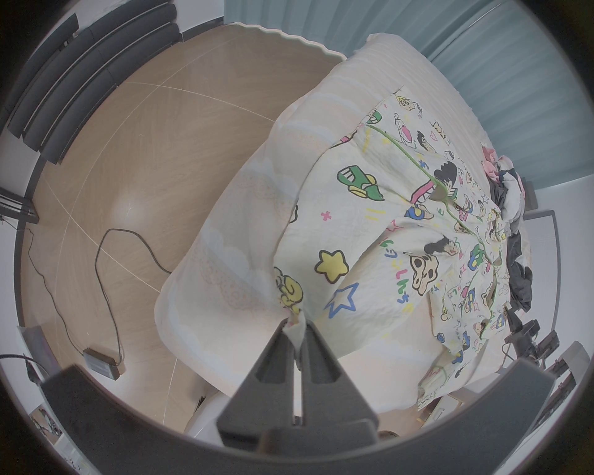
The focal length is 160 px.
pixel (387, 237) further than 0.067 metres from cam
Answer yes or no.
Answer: yes
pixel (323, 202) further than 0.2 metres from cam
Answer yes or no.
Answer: no
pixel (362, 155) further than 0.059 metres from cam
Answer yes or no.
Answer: yes
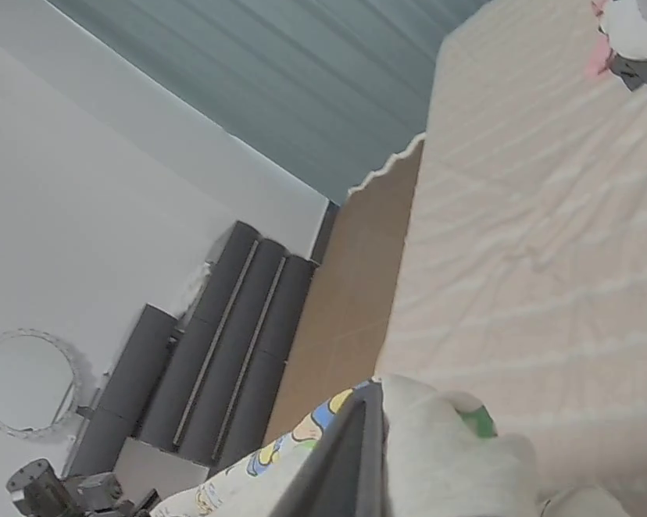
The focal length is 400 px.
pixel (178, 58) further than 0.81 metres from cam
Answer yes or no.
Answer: yes
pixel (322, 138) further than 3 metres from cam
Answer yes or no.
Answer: no
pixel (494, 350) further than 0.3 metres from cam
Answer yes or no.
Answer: yes
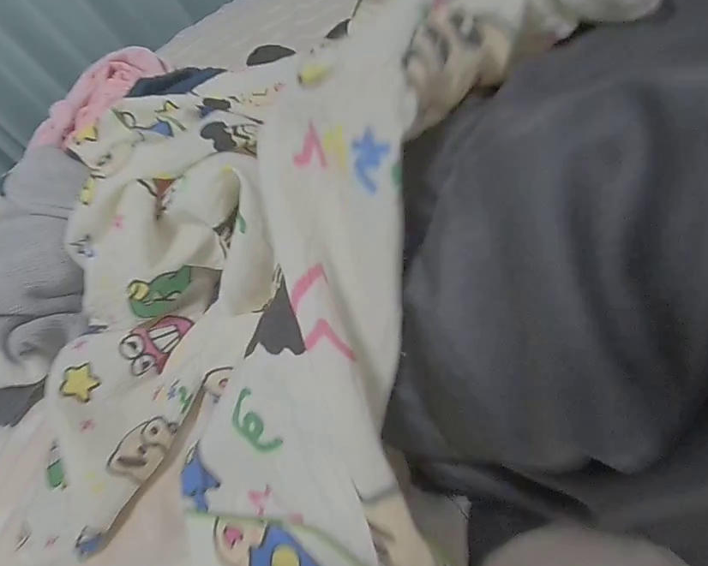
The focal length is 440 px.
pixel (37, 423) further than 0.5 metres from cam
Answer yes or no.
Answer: no
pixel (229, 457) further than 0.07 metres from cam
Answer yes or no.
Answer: yes
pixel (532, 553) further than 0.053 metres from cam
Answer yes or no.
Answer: yes
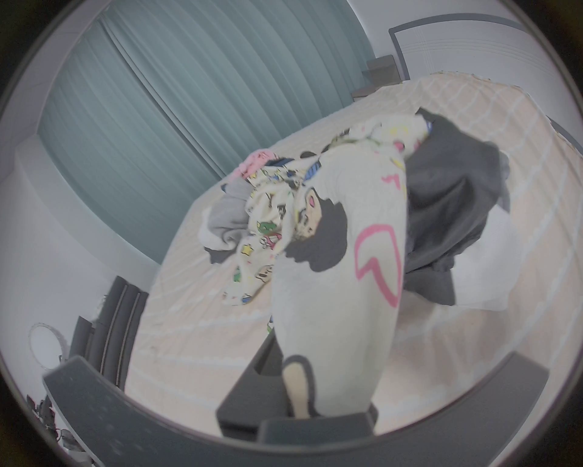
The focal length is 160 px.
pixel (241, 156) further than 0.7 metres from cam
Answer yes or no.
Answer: yes
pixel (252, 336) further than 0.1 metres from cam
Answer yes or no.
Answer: yes
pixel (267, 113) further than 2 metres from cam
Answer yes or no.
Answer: no
